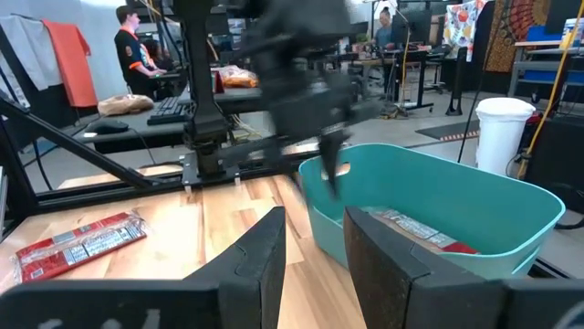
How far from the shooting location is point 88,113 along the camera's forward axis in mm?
4564

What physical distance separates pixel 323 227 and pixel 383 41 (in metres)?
4.206

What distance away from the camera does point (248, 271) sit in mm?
61

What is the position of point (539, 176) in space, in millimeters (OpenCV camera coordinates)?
(1614, 69, 1883)

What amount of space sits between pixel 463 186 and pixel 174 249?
42.9cm

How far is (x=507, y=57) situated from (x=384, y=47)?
5.216 feet

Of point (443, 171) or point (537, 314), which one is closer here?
point (537, 314)

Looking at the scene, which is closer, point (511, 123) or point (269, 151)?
point (269, 151)

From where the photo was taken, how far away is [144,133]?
889 mm

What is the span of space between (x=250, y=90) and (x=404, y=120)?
3.408m

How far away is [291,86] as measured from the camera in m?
0.275

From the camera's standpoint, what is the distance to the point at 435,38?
13.410 feet

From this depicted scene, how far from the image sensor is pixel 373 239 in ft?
0.254

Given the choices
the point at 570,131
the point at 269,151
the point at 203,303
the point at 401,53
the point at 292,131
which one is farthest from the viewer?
the point at 401,53

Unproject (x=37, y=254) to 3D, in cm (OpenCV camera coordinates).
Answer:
(-37.9, 13.3, 44.1)

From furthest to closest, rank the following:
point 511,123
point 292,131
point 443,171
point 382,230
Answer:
point 511,123, point 443,171, point 292,131, point 382,230

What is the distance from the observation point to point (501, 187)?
35.0 centimetres

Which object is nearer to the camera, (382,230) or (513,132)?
(382,230)

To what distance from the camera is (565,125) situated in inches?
67.51

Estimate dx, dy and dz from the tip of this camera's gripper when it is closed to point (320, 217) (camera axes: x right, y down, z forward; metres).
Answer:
(0.031, 0.049, 0.281)

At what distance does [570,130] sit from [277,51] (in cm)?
218.6

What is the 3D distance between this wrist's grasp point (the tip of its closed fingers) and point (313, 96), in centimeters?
17.6

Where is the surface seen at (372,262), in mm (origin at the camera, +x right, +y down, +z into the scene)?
(22, 26, 78)

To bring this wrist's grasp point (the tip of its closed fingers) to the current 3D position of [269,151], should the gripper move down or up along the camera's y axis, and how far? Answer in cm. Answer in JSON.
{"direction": "up", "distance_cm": 3.4}

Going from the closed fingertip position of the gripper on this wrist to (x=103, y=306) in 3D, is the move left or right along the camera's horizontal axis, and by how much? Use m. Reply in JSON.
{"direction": "left", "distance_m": 0.033}

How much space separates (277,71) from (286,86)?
1.6cm

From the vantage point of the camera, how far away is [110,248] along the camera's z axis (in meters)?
0.457
